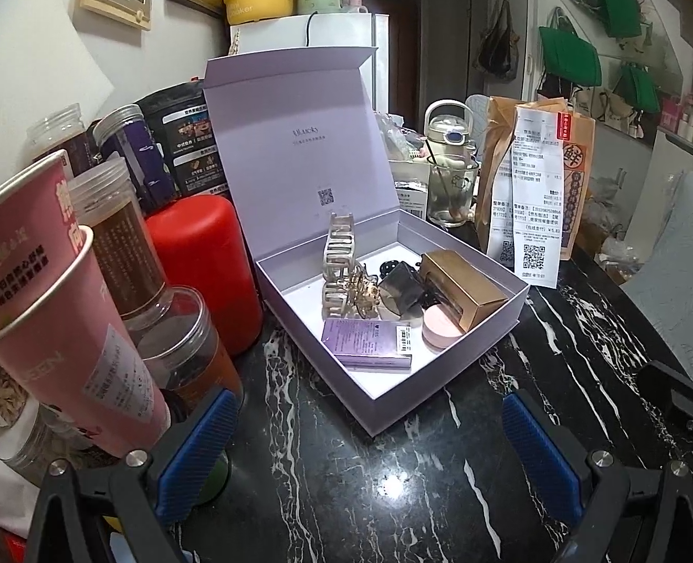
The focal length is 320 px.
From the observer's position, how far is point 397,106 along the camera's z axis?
353.0 centimetres

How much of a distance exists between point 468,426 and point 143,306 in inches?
11.18

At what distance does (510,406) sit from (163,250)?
0.26 m

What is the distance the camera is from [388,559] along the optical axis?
0.17 metres

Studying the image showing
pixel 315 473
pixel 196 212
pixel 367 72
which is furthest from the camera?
pixel 367 72

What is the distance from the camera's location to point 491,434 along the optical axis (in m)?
0.24

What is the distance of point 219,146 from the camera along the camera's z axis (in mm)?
326

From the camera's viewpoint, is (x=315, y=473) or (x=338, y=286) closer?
(x=315, y=473)

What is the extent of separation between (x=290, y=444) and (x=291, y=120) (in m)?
0.36

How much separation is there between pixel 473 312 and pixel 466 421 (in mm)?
102

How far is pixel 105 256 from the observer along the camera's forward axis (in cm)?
17.1

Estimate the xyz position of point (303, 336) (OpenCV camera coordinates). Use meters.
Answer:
(-0.042, 0.052, 0.305)

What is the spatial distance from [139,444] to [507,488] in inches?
10.75

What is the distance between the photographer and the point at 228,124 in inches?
12.85

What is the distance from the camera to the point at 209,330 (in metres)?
0.23

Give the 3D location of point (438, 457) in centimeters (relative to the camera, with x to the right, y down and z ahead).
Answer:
(7.5, 14.6, 23.1)

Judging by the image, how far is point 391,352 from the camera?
300mm

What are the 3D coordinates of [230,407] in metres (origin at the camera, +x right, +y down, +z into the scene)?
(-0.043, 0.045, 0.105)

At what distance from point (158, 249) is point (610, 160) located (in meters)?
2.57

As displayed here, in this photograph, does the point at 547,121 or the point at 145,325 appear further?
the point at 547,121

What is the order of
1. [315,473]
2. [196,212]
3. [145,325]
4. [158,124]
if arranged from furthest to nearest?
[158,124]
[196,212]
[315,473]
[145,325]

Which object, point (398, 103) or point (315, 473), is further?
point (398, 103)

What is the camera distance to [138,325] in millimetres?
201
